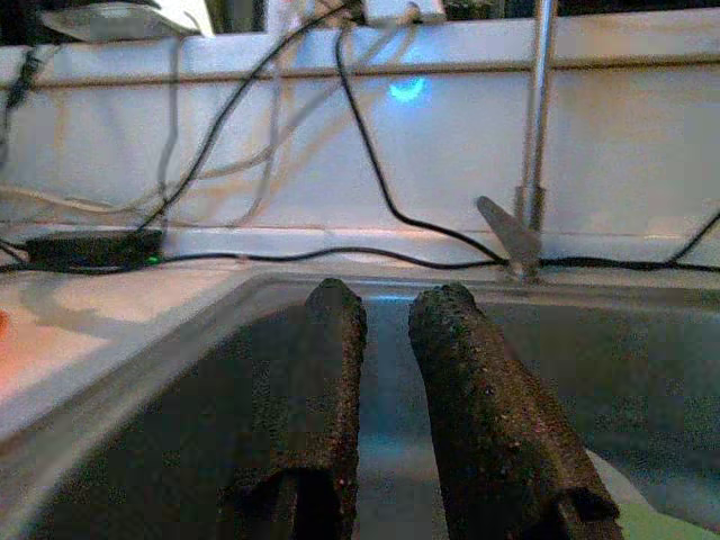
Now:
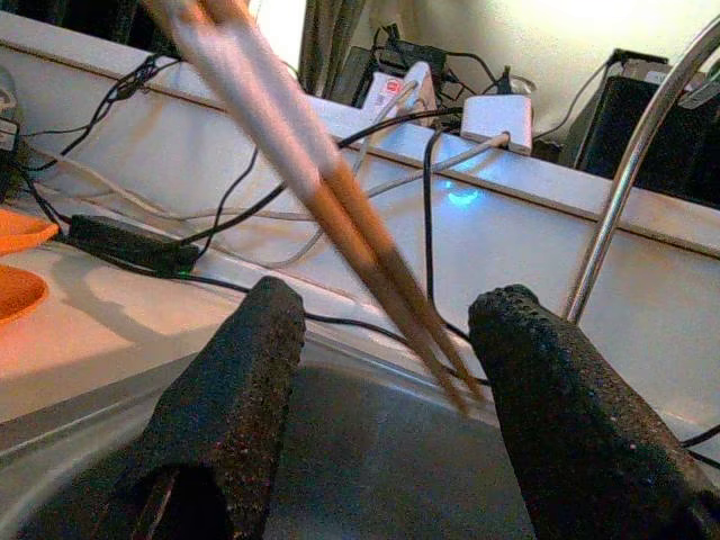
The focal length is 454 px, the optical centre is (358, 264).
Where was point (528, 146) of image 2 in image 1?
[439, 12]
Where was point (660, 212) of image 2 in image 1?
[594, 35]
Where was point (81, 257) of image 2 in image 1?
[46, 277]
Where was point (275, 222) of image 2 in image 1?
[220, 179]
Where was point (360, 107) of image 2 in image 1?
[263, 29]
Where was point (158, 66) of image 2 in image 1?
[41, 60]
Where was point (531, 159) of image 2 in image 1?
[449, 24]
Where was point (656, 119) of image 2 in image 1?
out of view
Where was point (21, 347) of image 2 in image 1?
[2, 378]
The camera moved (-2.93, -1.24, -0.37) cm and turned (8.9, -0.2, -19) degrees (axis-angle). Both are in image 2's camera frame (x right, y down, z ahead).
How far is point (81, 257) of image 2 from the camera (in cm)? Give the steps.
In image 1: (46, 277)
Lens distortion: small
With the camera's turn undone = (46, 277) rotated by (-8.9, 0.2, 19) degrees = (50, 244)
Parallax in x = 50 - 81 = -31 px
Pixels from centre = 50 - 358 = -308 px
Depth = (focal length * move right - pixels from centre * move ahead) / parallax = (454 * (-2.93) - (-308) * (-0.37)) / (-31) = (-1330.22 - 113.96) / (-31) = -1444.18 / (-31) = 46.6 cm
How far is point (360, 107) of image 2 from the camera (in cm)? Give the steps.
In image 1: (263, 29)
Lens distortion: small
With the camera's turn undone = (263, 29) rotated by (-8.9, 0.2, 19) degrees = (336, 95)
Parallax in x = 336 - 360 = -24 px
Pixels from centre = 336 - 358 = -22 px
Depth = (focal length * move right - pixels from centre * move ahead) / parallax = (454 * (-2.93) - (-22) * (-0.37)) / (-24) = (-1330.22 - 8.14) / (-24) = -1338.36 / (-24) = 55.8 cm
